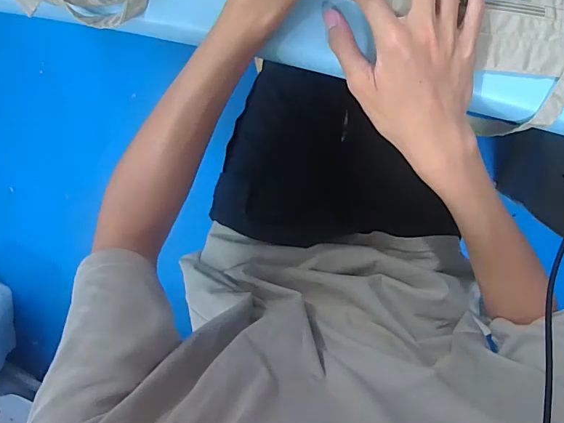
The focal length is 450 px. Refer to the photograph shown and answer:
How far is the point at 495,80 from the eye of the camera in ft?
1.079

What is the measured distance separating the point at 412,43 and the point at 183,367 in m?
0.296

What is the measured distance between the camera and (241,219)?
21.22 inches

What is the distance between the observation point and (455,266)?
52.8cm

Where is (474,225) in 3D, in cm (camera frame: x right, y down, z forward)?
(15.8, 1.5, 34.8)

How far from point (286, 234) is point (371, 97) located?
0.243 meters

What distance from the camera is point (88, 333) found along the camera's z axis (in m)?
0.297

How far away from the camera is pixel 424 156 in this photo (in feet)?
1.082

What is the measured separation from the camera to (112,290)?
33.1 centimetres

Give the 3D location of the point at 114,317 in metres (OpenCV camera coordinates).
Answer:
(-0.126, 0.082, 0.313)

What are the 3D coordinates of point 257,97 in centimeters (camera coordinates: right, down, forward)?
(-3.4, -14.6, 56.7)

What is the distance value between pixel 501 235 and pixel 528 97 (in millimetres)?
123

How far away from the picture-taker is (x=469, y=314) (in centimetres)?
51.7

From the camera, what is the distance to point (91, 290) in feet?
1.085

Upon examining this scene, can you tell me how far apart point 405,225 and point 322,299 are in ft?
0.468

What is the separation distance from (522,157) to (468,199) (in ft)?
2.176

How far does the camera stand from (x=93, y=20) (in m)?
0.340
